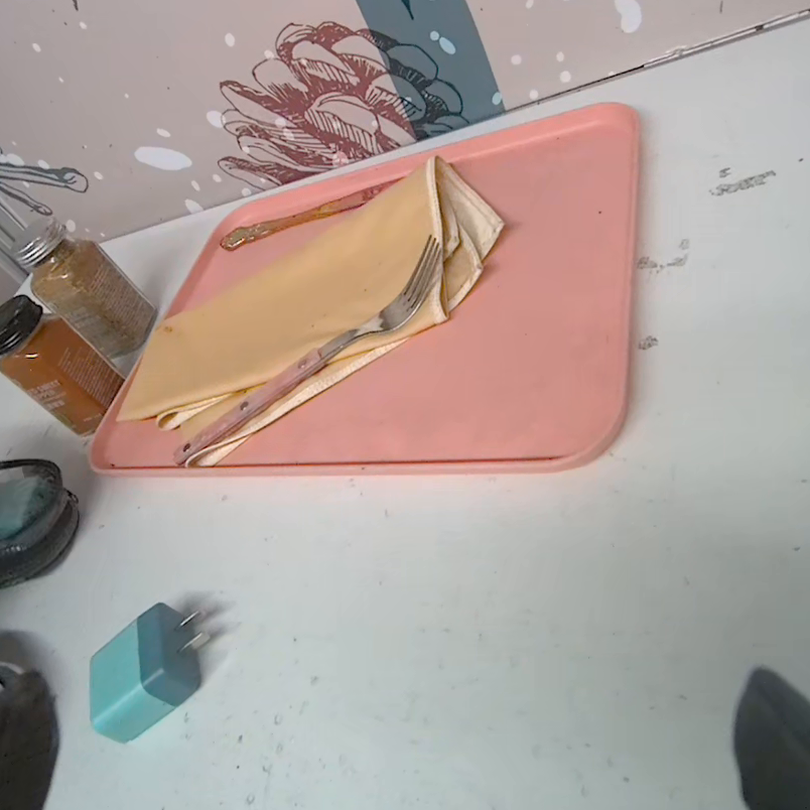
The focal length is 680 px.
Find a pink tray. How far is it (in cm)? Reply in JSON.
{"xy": [505, 394], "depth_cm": 36.0}
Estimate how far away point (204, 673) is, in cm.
34.0
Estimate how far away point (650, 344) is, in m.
0.341
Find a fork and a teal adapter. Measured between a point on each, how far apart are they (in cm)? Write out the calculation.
Fork: at (404, 306), depth ≈ 43.0 cm
Teal adapter: at (142, 667), depth ≈ 32.5 cm
Offset in the image plane ≈ 20.7 cm
Depth offset = 43.0 − 32.5 = 10.5 cm
Total distance = √(offset in the image plane² + depth offset²) = √(20.7² + 10.5²) = 23.2 cm
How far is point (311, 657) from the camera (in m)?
0.318
